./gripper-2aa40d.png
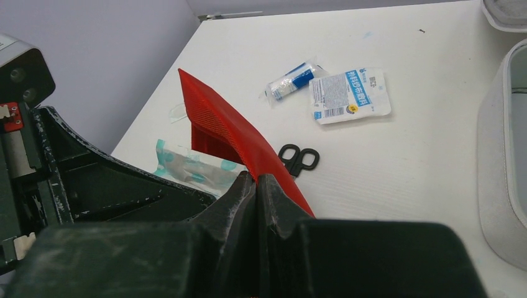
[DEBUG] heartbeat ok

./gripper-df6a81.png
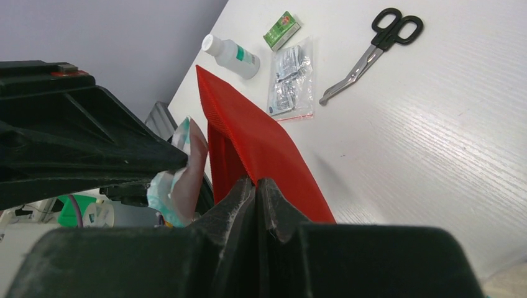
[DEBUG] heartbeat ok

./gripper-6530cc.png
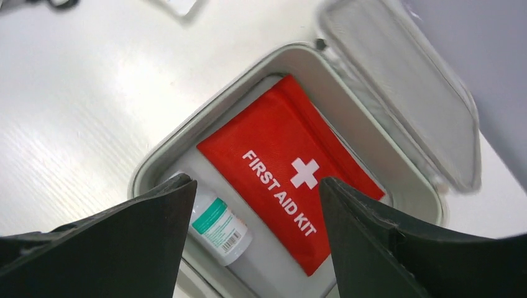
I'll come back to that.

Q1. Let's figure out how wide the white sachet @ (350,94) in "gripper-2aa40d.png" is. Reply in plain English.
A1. 11.0 cm, roughly.

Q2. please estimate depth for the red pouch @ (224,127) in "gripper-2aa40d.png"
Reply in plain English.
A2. Approximately 16.4 cm.

